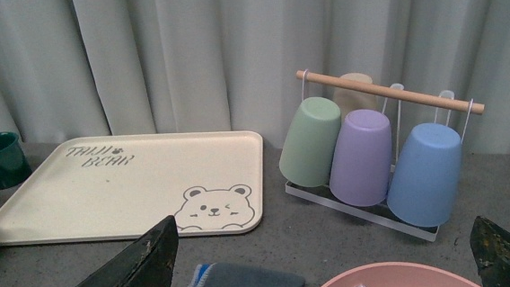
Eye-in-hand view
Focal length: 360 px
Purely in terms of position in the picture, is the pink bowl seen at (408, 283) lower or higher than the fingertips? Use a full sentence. In the picture, the pink bowl seen at (408, 283) appears lower than the fingertips.
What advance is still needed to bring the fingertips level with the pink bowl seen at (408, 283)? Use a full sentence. The remaining forward travel before the fingers are even with the pink bowl seen at (408, 283) is 13.9 cm.
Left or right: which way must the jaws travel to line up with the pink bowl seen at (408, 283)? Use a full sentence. In the photo, the pink bowl seen at (408, 283) is found to the right of the gripper.
